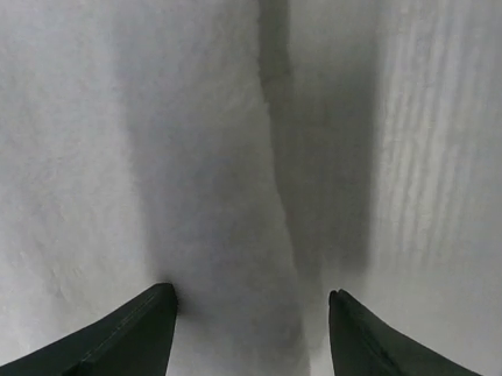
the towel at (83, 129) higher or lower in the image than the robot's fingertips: higher
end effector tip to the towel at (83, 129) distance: 8 cm
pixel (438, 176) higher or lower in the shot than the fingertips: higher
